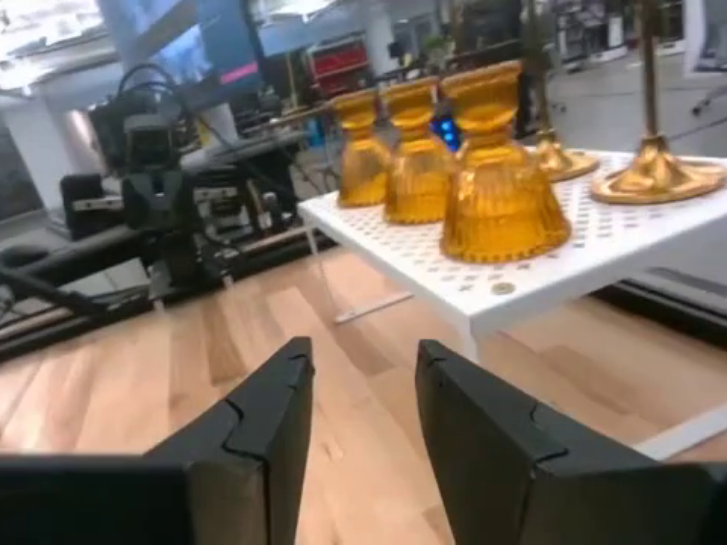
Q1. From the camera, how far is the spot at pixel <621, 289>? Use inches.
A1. 17.6 in

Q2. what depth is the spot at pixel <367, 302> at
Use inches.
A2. 22.3 in

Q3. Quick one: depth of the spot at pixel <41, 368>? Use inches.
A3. 23.5 in

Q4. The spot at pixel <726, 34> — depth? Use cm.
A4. 432.8 cm

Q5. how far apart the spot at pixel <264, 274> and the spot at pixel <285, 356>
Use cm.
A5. 66.1 cm

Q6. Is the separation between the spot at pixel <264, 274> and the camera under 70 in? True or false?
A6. true

